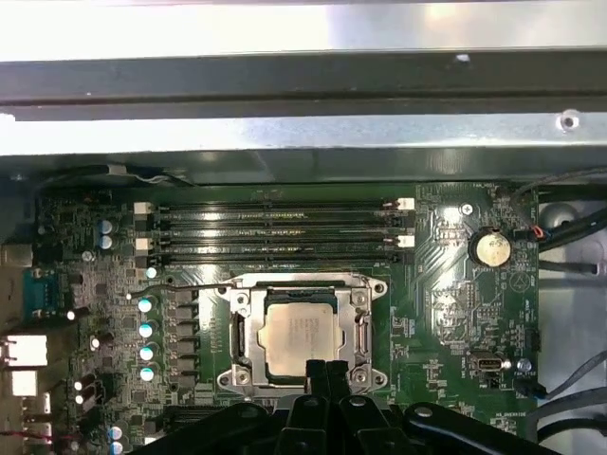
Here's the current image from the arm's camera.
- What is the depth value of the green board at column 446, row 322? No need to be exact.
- 23 centimetres
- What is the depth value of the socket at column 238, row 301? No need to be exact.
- 22 centimetres
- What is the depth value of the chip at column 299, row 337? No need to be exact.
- 22 centimetres
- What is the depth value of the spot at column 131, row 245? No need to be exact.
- 23 centimetres
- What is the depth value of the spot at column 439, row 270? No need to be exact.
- 22 centimetres
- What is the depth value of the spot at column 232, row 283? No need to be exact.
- 22 centimetres
